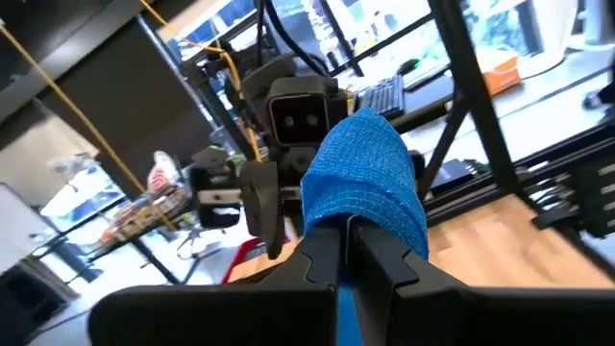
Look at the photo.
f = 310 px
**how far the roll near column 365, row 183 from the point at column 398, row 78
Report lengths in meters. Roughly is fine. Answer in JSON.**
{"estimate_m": 1.3}

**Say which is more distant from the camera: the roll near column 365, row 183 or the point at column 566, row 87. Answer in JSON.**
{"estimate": "point at column 566, row 87"}

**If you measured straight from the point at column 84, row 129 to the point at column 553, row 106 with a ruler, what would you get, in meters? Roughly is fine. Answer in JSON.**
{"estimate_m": 4.5}

